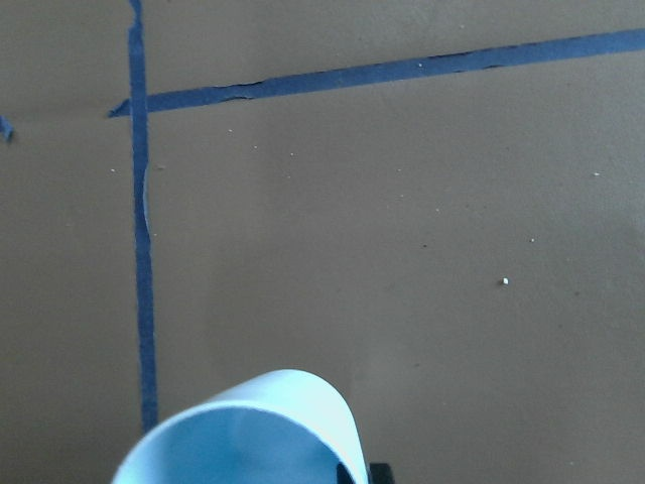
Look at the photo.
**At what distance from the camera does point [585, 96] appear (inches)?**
Approximately 8.8 inches.

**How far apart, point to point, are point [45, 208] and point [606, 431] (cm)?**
Approximately 31.7 centimetres.

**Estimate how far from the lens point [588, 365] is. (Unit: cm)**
Approximately 21.9 centimetres.

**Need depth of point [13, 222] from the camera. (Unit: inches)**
Approximately 10.8 inches.

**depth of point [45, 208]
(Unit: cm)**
Approximately 27.0 centimetres.

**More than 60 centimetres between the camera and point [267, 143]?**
No.

